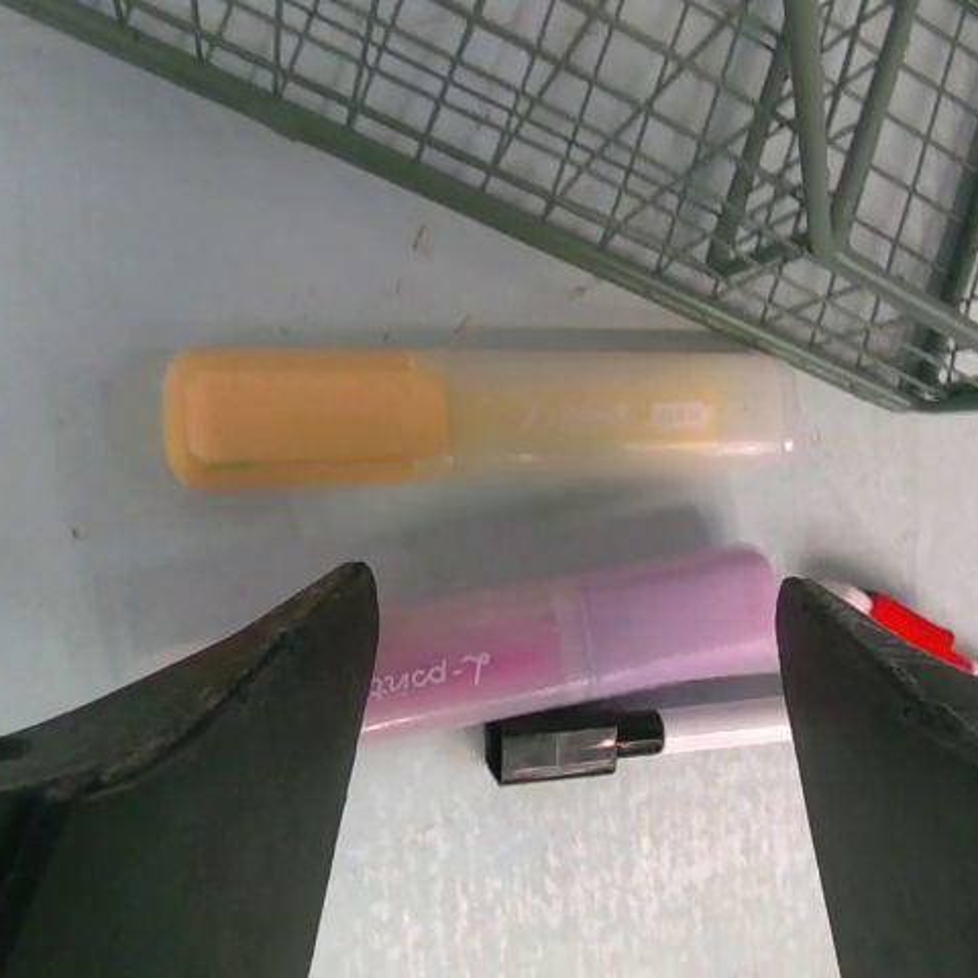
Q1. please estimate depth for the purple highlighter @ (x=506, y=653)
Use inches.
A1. About 5.8 in.

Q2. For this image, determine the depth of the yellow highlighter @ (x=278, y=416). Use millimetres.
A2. Close to 142 mm.

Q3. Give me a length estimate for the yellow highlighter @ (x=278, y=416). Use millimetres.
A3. It's about 116 mm long.

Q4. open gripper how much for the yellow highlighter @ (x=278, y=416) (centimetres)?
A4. The yellow highlighter @ (x=278, y=416): about 2.1 cm.

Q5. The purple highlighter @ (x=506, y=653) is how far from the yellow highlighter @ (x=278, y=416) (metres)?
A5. About 0.054 m apart.

